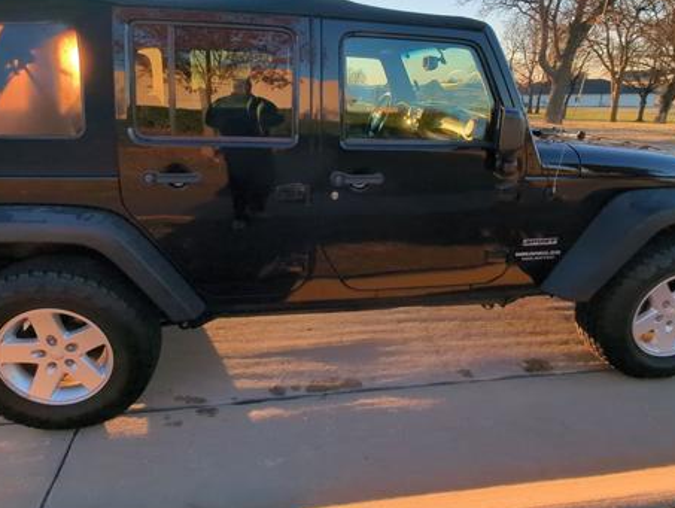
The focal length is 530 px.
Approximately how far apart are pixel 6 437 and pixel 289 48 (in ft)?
7.33

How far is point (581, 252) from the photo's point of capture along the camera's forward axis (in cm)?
290

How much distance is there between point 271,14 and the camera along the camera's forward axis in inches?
91.0

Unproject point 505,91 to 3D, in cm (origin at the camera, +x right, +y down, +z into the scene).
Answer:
(85, -83, 268)

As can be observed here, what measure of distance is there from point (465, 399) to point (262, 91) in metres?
1.87

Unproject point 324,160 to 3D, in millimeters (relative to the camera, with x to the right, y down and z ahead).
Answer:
(-65, -446, 2475)

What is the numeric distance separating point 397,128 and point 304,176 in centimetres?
53

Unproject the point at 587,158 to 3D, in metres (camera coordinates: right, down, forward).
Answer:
(1.34, -0.52, 2.87)

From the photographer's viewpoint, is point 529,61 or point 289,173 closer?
point 289,173

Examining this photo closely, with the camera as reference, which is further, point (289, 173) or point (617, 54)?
point (617, 54)

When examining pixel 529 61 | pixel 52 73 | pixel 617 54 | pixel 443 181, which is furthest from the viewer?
pixel 529 61

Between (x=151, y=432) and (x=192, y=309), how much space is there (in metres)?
0.62

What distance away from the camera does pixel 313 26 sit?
2.37 metres

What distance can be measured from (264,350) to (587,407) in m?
1.78

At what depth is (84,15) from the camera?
212 cm

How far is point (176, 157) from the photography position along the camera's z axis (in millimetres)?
2318

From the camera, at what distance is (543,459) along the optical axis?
8.04ft

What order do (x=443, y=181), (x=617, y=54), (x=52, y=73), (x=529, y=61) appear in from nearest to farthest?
(x=52, y=73)
(x=443, y=181)
(x=617, y=54)
(x=529, y=61)

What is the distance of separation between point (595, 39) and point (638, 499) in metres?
37.0

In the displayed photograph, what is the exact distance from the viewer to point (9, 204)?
2247mm

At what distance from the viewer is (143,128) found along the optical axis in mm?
2276

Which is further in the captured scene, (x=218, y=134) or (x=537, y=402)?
(x=537, y=402)

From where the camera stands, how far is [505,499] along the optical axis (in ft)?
7.19
